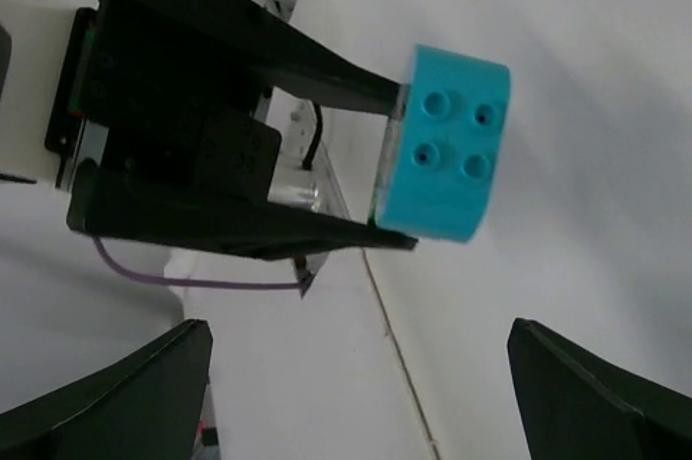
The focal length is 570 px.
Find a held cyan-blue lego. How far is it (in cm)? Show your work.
Pixel: (445, 143)
Edge pixels: (421, 236), (466, 56)
Span in the image = sqrt((466 - 421)^2 + (236 - 56)^2) = 186 px
Real span ≈ 6.1 cm
Depth = focal length * real span / span in the image = 570 * 6.1 / 186 = 18.7 cm
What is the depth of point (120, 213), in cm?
18.3
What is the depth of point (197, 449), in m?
0.901
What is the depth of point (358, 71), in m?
0.214
